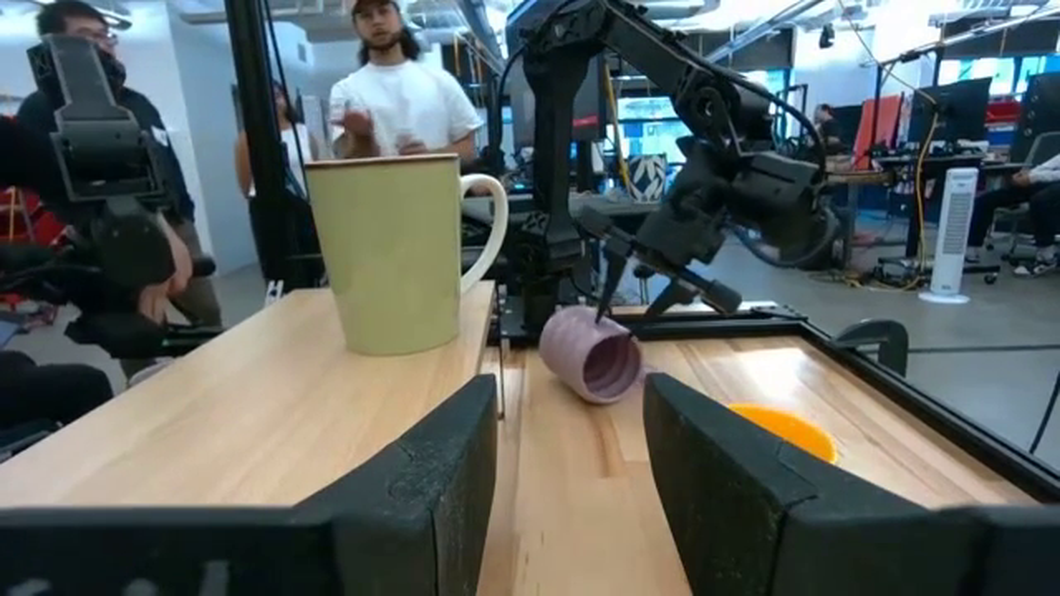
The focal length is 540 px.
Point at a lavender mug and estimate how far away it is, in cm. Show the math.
Pixel: (590, 350)
Edges: (550, 320), (632, 385)
Span in pixels = sqrt((632 - 550)^2 + (385 - 320)^2) = 105 px
Real span: about 11.4 cm
Depth = focal length * real span / span in pixels = 540 * 11.4 / 105 = 58.6 cm
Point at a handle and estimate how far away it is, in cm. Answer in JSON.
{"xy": [499, 230], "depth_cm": 38.7}
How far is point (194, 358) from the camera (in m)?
0.335
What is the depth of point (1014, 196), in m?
4.272
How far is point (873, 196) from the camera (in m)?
5.015
